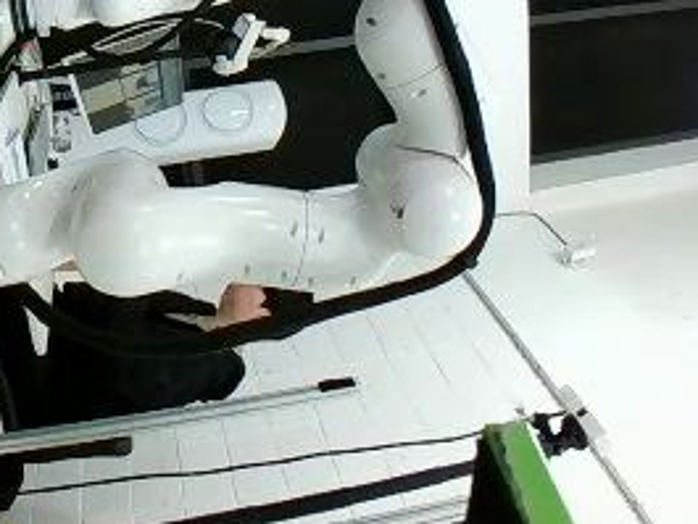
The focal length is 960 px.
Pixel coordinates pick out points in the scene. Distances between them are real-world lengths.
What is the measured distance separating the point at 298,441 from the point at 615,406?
1.364 m

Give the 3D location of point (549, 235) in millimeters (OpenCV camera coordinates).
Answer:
(1139, -138, 5340)

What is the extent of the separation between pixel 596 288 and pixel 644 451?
1.252m

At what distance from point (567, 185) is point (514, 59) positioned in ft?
3.285

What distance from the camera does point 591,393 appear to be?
4.102 metres

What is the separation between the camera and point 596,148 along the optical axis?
591.9 cm

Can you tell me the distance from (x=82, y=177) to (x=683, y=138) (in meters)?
5.690

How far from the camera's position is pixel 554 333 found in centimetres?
453.6

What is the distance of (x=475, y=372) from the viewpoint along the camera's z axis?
432.0cm

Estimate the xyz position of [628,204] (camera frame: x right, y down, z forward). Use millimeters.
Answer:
(1682, -324, 5567)

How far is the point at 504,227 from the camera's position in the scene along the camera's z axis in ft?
17.902

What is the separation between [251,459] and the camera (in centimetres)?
393.8

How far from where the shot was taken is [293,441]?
400.9 centimetres

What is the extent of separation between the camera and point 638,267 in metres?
4.943

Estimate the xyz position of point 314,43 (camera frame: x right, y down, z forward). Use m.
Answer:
(-0.180, -1.228, 5.279)

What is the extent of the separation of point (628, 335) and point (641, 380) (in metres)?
0.341

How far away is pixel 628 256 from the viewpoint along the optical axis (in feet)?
16.570
